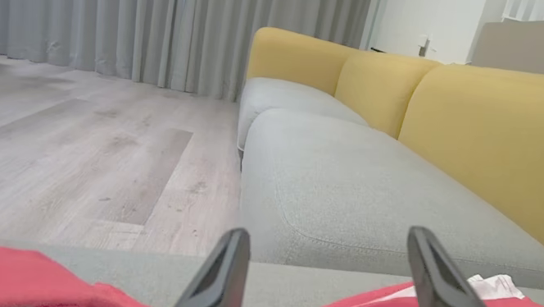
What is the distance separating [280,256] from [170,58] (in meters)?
3.205

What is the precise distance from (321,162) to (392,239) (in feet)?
0.973

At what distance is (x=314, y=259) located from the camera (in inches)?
22.50

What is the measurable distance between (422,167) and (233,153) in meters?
1.195

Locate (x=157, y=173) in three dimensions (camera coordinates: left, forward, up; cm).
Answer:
(43.6, 162.5, -8.3)

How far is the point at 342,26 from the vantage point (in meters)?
3.571

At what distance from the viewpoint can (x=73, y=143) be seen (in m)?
1.794

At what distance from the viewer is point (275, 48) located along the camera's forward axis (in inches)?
108.17

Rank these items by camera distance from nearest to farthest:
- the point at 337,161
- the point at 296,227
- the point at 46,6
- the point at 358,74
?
the point at 296,227, the point at 337,161, the point at 358,74, the point at 46,6

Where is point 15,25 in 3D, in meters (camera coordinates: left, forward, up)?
(1.893, 3.341, 0.939)

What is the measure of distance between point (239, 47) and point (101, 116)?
62.69 inches

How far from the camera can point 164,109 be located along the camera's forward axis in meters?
2.747

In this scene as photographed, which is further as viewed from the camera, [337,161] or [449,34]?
[449,34]

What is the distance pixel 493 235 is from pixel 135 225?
952 millimetres

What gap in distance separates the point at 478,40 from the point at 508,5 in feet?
0.590

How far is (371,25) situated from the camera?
335.7 centimetres

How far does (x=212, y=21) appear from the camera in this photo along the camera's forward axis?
3499mm

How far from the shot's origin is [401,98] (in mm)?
1692

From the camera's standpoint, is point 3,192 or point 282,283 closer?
point 282,283

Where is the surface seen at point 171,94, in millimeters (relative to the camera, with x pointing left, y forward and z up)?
(767, 3341, 444)

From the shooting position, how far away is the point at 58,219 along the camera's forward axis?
3.785ft

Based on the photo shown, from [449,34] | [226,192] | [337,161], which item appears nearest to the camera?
[337,161]

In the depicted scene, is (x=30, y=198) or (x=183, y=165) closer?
(x=30, y=198)
